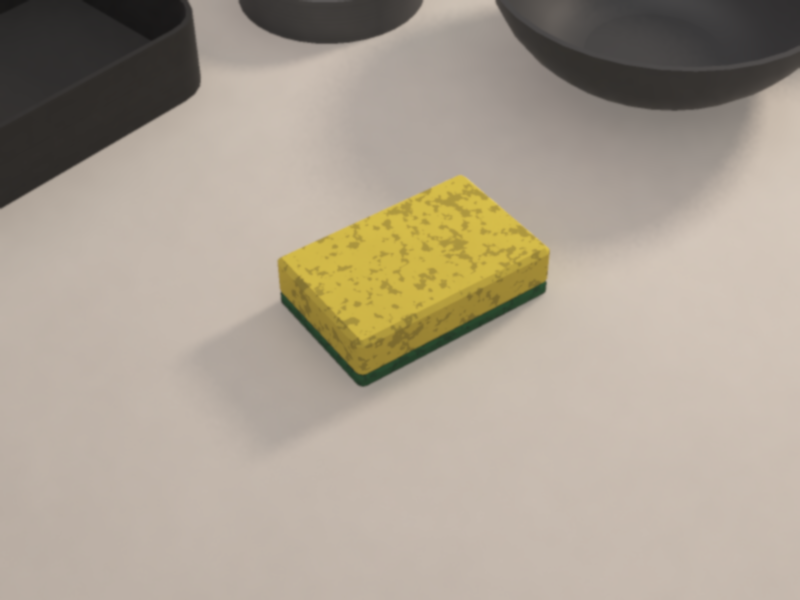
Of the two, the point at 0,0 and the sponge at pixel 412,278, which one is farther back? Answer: the point at 0,0
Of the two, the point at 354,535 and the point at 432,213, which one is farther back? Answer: the point at 432,213
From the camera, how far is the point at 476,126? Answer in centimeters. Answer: 63.1 cm
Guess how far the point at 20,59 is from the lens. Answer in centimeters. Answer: 66.6 cm
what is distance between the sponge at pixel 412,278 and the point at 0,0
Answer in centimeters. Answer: 30.2 cm
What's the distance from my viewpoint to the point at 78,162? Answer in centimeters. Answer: 61.2 cm
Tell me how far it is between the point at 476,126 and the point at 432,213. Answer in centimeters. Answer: 9.6 cm
